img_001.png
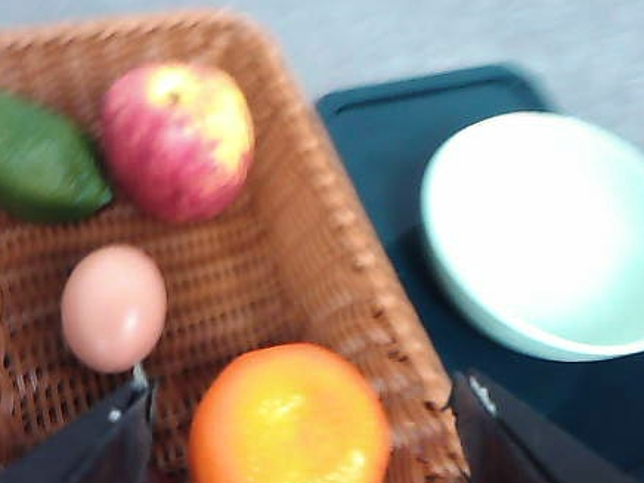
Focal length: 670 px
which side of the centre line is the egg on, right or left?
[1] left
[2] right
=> 1
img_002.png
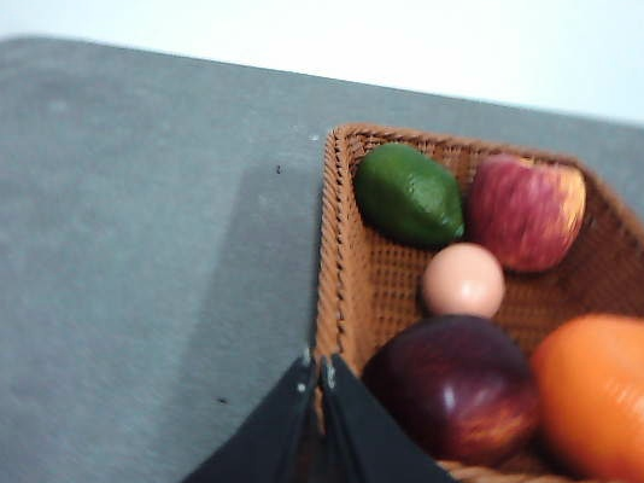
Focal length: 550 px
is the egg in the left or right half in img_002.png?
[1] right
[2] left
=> 1
